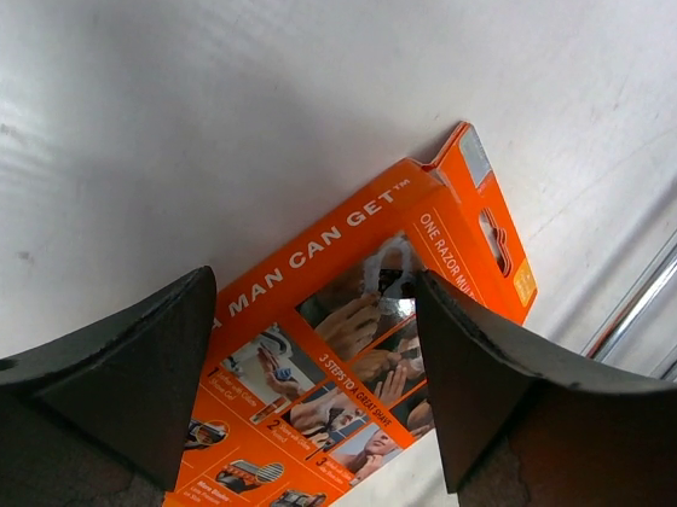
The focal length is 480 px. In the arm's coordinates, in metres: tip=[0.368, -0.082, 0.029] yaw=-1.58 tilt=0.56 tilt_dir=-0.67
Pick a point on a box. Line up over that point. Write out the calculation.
Box: at (312, 398)
Going straight down, the gripper lands at: (316, 277)
Offset right in the picture ≈ -0.005 m
Offset up in the picture ≈ -0.043 m
Picture right, in the arm's axes = (cos(yaw), sin(yaw)) = (cos(-1.58), sin(-1.58)) = (-0.009, -1.000)
Picture up, in the arm's axes = (-sin(yaw), cos(yaw)) = (1.000, -0.009)
Move = offset right × picture right + offset up × picture up = -0.005 × (-0.009, -1.000) + (-0.043) × (1.000, -0.009) = (-0.043, 0.005) m
Target = tip + move = (0.368, -0.082) + (-0.043, 0.005) = (0.325, -0.077) m
Distance to move = √((-0.043)² + 0.005²) = 0.043 m
Lined up already (within 0.02 m)? 0.043 ≥ 0.02, so no
